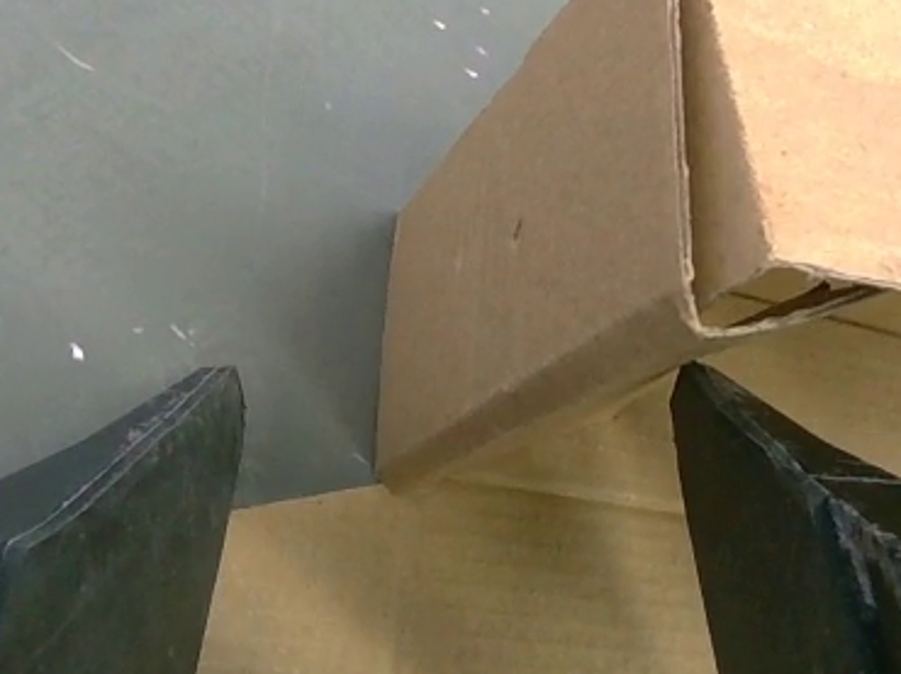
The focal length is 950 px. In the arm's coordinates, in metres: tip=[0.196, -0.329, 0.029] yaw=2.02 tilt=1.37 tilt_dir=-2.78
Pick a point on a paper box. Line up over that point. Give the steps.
Paper box: pixel (770, 159)
Where the gripper would land: (451, 391)
Offset right in the image ≈ 0.001 m
Offset up in the image ≈ -0.003 m
Image right, in the arm's axes = (cos(yaw), sin(yaw)) = (cos(2.02), sin(2.02)) = (-0.434, 0.901)
Image up, in the arm's axes = (-sin(yaw), cos(yaw)) = (-0.901, -0.434)
Move = offset right × image right + offset up × image up = 0.001 × (-0.434, 0.901) + (-0.003) × (-0.901, -0.434) = (0.002, 0.002) m
Target = tip + move = (0.196, -0.329) + (0.002, 0.002) = (0.198, -0.327) m
Distance to move = √(0.002² + 0.002²) = 0.003 m
Lined up before the move (within 0.02 m)? 0.003 < 0.02, so yes
